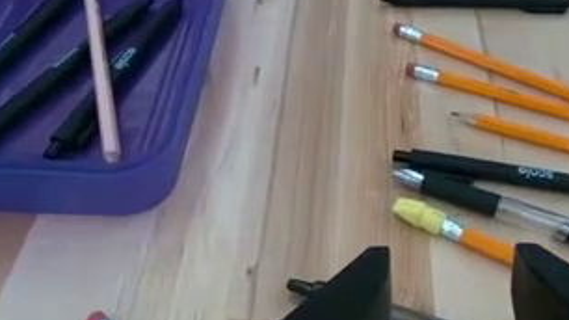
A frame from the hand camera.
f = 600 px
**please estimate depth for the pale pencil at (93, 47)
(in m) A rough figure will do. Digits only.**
0.35

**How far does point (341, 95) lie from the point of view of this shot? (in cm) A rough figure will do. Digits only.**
34

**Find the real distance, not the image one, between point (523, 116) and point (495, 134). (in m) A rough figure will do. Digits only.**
0.03

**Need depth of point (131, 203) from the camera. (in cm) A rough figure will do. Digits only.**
27

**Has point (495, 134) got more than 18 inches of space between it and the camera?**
No

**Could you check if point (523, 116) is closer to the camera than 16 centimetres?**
No

